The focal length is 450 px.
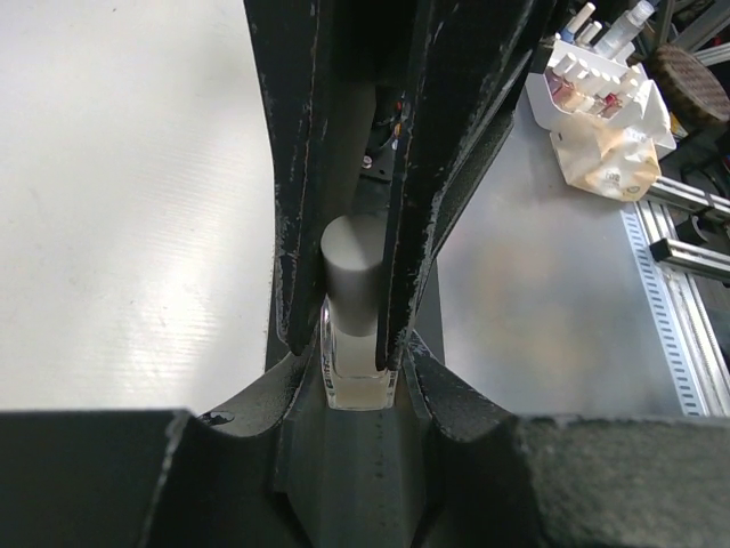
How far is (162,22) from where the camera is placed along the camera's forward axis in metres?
0.456

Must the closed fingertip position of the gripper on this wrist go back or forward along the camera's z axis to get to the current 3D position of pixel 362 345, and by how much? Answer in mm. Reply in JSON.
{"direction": "back", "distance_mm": 38}

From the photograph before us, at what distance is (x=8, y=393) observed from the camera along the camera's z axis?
0.281 metres

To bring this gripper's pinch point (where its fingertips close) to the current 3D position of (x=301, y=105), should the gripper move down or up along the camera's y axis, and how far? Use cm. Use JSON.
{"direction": "up", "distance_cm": 4.8}

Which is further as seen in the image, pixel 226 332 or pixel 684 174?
pixel 684 174

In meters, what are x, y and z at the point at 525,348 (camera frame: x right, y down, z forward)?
(0.168, 0.072, 0.477)

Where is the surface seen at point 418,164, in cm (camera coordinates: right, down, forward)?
(0.9, -2.0, 7.8)

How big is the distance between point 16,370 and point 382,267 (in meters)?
0.310

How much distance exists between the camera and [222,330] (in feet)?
1.159

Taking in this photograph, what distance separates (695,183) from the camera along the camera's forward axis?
2589 mm

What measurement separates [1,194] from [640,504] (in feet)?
1.382

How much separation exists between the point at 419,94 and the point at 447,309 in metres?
0.392

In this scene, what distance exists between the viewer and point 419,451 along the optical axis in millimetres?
84

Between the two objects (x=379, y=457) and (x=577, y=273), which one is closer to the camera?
(x=379, y=457)

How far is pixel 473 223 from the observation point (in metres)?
0.524

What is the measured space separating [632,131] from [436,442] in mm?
678

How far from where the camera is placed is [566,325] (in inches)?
20.44

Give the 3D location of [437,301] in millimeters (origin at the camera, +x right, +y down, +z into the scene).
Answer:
(70, 21, 450)

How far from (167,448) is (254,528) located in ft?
0.105

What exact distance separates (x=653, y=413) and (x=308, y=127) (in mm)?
587

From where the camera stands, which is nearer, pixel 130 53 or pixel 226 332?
pixel 226 332

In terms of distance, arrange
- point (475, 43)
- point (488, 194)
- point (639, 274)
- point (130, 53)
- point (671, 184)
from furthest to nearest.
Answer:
point (671, 184) → point (639, 274) → point (488, 194) → point (130, 53) → point (475, 43)

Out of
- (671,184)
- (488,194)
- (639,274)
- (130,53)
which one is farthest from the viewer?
(671,184)

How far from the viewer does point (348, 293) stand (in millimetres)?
97

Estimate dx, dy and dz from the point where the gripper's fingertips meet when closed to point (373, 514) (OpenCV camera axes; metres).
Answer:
(0.006, 0.161, 0.190)

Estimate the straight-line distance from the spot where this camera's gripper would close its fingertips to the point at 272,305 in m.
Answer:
0.243

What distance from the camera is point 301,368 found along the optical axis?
10.5 cm
